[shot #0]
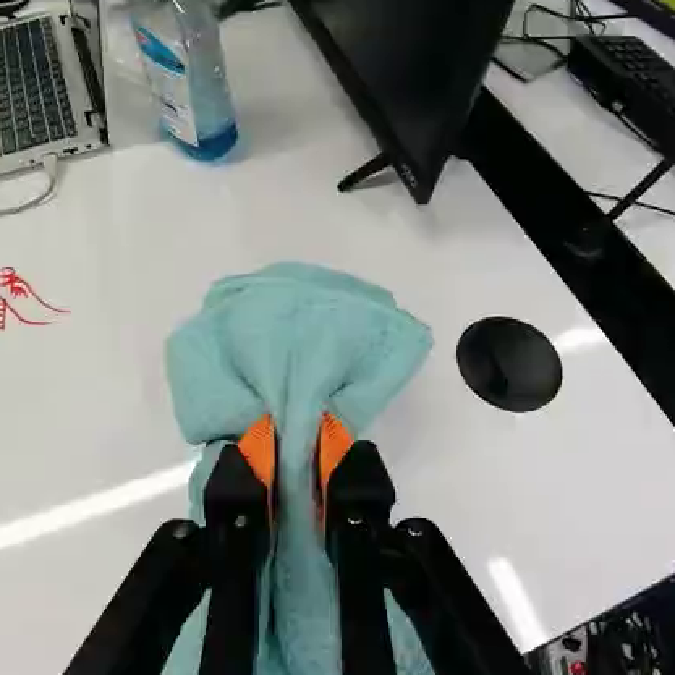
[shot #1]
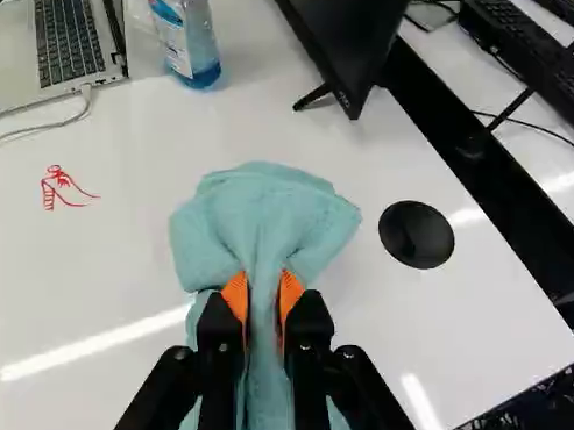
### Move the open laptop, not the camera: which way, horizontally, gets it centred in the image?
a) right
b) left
a

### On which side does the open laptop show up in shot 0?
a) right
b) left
b

